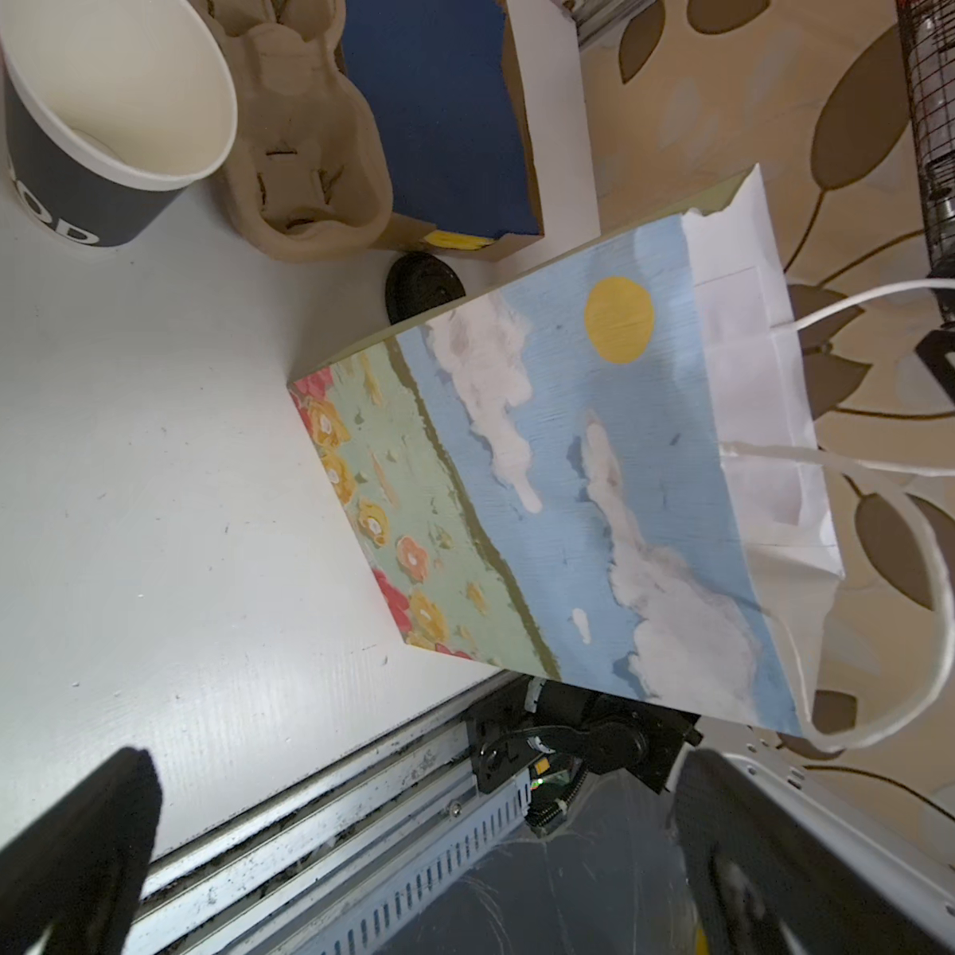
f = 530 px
> Am I, at my fingertips, closer than 400mm to the black paper cup? Answer in JSON.
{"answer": true}
